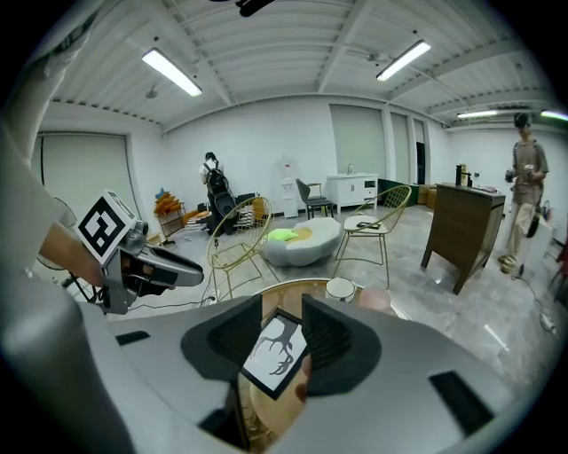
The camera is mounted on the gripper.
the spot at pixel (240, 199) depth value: 280 centimetres.
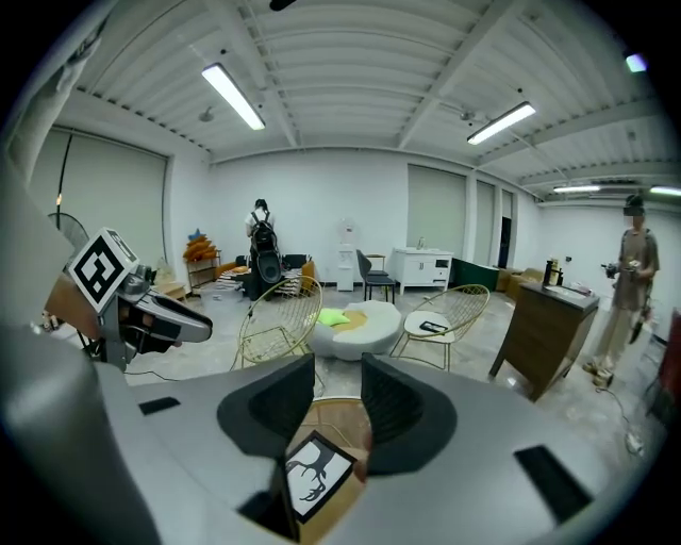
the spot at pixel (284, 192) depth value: 267 centimetres.
